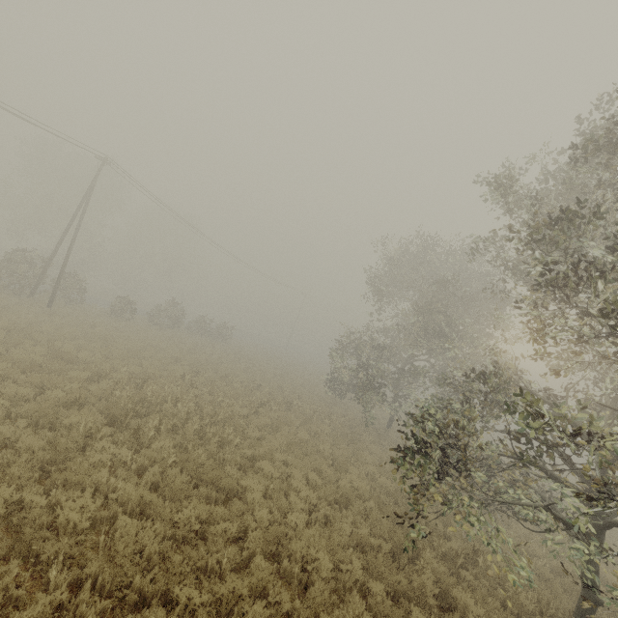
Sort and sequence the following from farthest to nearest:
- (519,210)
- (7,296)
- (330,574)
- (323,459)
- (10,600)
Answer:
(7,296) > (323,459) > (519,210) > (330,574) > (10,600)

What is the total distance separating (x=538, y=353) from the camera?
6.59m

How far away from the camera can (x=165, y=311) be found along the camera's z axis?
32.5 metres

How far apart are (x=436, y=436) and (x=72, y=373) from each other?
1271cm

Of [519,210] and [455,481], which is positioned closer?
[455,481]

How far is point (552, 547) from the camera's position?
38.8 ft

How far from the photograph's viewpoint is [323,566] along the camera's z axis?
653 centimetres

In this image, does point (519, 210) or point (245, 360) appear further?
point (245, 360)

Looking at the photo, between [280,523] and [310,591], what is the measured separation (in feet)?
7.27

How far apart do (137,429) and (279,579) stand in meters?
5.59

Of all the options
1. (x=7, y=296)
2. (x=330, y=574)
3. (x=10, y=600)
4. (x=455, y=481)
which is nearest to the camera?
(x=10, y=600)

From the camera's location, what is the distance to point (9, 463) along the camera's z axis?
6.36 meters

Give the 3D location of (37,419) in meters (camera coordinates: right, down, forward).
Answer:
(-7.37, 3.00, 8.38)

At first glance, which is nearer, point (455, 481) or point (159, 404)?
point (455, 481)

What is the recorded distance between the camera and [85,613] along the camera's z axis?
4.32m

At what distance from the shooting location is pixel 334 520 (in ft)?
28.3

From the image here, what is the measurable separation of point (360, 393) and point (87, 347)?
49.0 ft

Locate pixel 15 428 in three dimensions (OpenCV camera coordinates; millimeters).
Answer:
(-7213, 2935, 7605)

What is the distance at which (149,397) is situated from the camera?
11891 mm

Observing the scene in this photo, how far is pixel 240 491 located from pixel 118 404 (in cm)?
516
